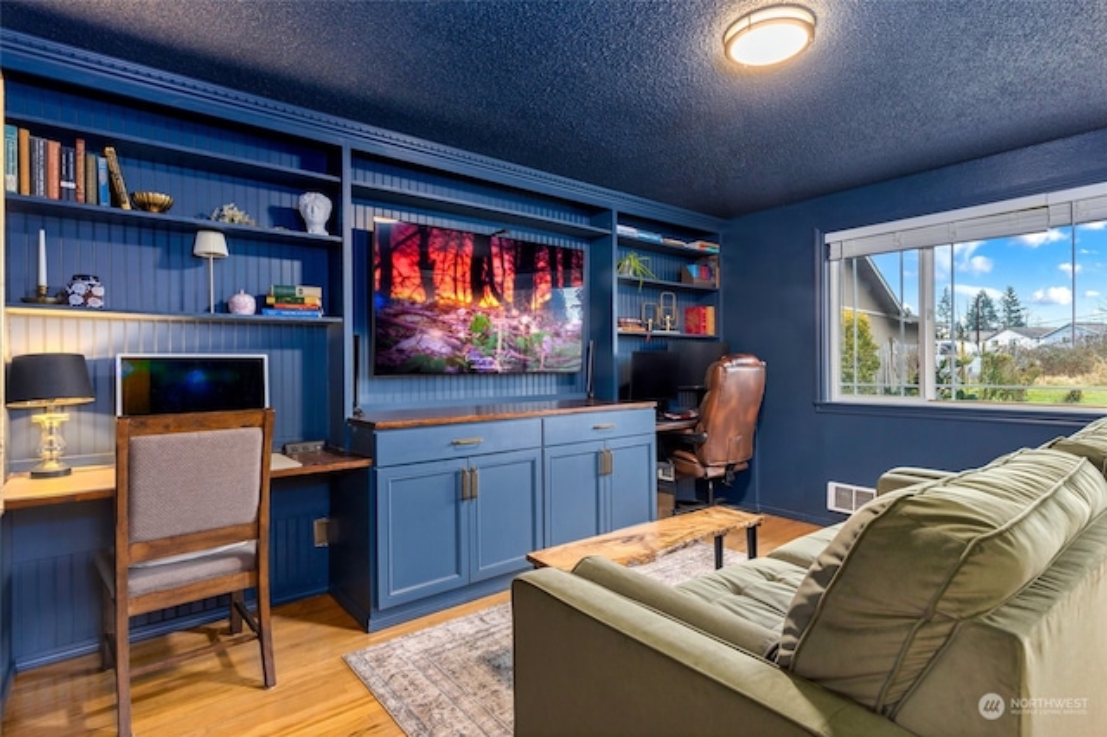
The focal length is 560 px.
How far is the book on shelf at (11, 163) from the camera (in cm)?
196.4
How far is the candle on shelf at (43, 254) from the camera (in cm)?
208.4
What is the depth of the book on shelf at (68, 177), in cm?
208.0
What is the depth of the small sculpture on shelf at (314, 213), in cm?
260.0
